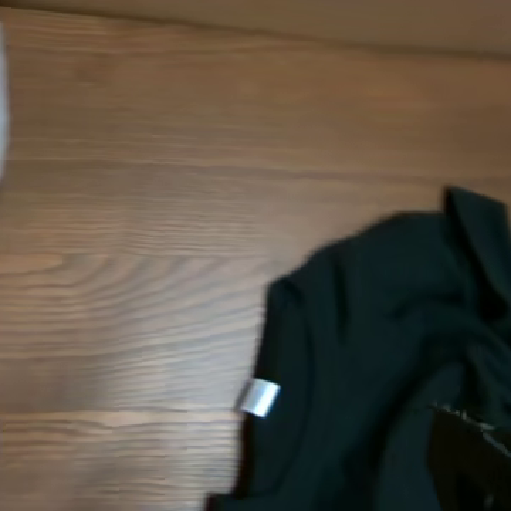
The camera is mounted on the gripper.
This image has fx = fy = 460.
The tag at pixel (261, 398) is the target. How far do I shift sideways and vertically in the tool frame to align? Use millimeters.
Right 39 mm, down 179 mm.
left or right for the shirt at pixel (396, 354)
Right.
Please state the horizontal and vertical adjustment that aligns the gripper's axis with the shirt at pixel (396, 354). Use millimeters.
Right 160 mm, down 178 mm.
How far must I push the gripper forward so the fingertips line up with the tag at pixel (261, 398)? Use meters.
0.197 m.
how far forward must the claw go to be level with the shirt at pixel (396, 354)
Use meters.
0.249 m.
